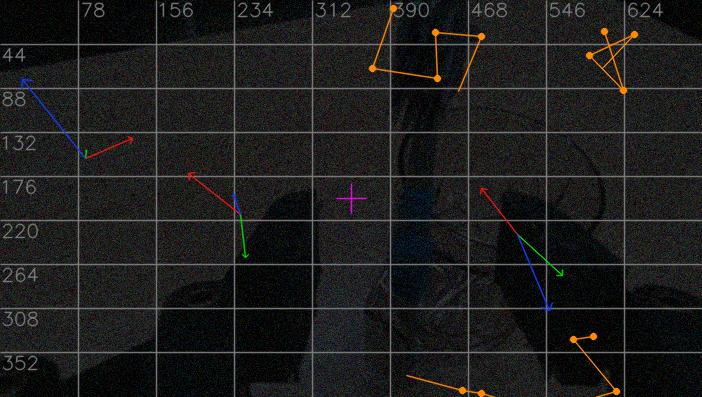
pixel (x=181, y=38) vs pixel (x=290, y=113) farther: pixel (x=181, y=38)
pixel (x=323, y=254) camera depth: 25.1 centimetres
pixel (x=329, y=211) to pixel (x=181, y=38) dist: 158.5 centimetres
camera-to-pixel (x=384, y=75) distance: 38.2 centimetres
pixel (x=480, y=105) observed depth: 36.0 centimetres
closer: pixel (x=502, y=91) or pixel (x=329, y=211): pixel (x=329, y=211)
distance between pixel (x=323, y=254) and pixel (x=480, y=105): 20.2 centimetres
